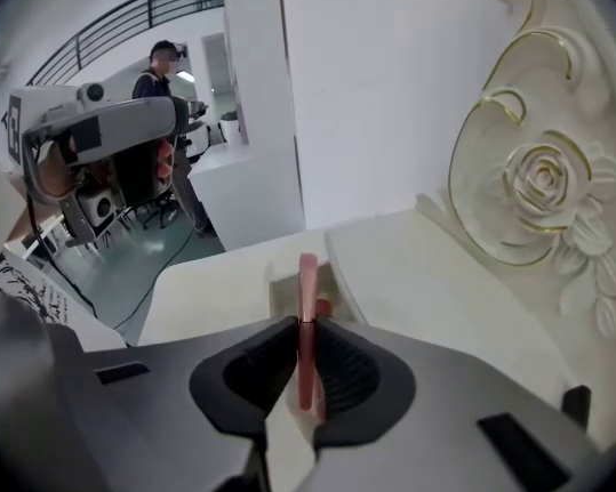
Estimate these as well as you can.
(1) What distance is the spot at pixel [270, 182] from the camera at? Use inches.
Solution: roughly 37.7 inches
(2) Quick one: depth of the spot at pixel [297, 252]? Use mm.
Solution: roughly 296 millimetres
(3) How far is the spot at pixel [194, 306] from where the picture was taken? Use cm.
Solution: roughly 23.0 centimetres
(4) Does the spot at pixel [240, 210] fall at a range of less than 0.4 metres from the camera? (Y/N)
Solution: N
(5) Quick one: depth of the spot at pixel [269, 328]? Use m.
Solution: roughly 0.091 metres
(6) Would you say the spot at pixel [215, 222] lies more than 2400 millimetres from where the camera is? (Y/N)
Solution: N
